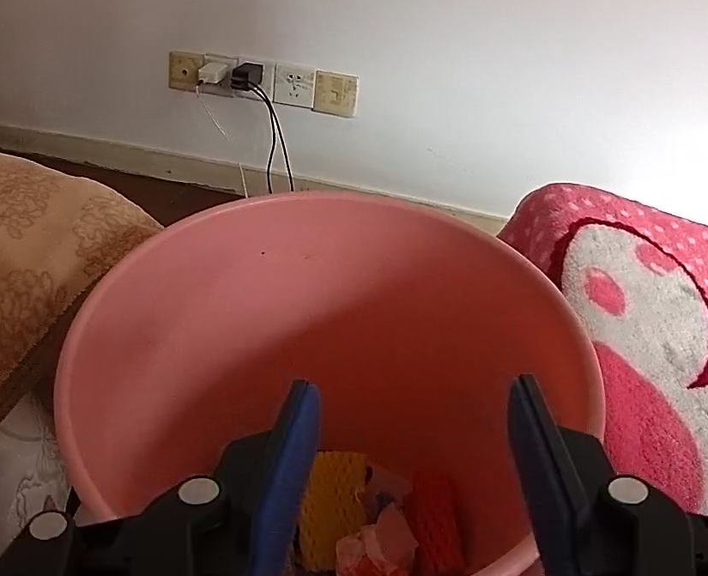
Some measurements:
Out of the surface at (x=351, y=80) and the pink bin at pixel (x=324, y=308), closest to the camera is the pink bin at pixel (x=324, y=308).
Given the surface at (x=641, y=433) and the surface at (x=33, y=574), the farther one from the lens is the surface at (x=641, y=433).
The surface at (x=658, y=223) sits 32.9 cm from the camera.
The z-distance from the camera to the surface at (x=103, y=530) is 7.6 cm.
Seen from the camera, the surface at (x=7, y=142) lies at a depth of 130.5 cm.
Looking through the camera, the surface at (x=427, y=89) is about 95.0 cm away.
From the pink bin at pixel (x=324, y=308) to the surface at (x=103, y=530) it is 24.6 cm.
